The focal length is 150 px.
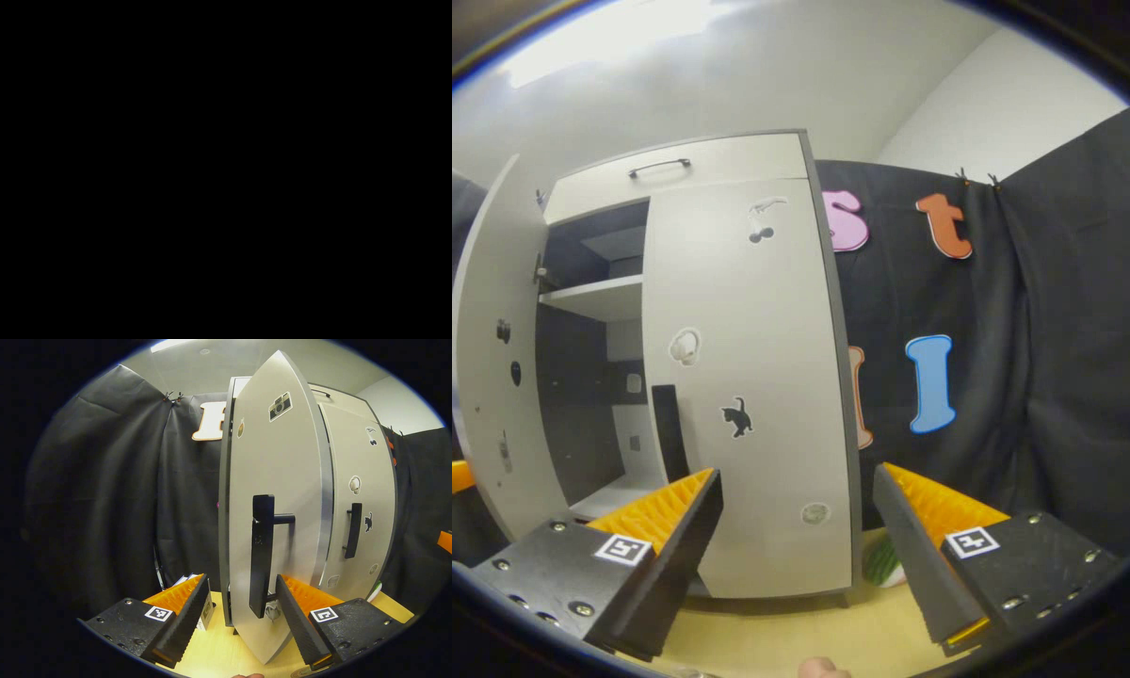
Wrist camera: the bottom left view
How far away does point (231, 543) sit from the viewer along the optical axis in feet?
1.068

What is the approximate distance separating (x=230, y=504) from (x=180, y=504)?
463mm

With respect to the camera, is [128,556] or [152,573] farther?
[152,573]

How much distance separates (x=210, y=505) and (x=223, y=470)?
0.391 m

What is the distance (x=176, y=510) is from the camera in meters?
0.726

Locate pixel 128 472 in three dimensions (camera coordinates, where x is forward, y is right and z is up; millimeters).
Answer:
(493, -394, 161)

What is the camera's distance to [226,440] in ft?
1.051

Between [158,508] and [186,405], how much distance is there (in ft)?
2.310

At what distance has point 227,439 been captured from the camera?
0.319 metres

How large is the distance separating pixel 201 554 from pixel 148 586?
0.347 m

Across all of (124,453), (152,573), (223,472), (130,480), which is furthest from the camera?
(152,573)

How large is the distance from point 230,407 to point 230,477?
0.748 ft

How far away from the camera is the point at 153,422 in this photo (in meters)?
0.573

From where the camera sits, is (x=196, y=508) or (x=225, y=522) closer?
(x=225, y=522)

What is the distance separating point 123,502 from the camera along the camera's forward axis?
0.485m

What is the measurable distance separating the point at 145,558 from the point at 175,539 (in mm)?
192

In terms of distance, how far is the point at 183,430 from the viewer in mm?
694

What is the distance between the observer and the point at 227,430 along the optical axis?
319 mm

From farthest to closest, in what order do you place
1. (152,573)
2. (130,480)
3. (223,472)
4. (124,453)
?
(152,573) > (130,480) > (124,453) > (223,472)

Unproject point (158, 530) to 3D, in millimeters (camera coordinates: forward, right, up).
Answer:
(700, -344, -122)

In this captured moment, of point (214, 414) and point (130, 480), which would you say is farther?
point (214, 414)

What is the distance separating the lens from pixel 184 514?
723 mm

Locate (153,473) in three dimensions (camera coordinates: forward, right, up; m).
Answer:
(0.653, -0.354, 0.193)
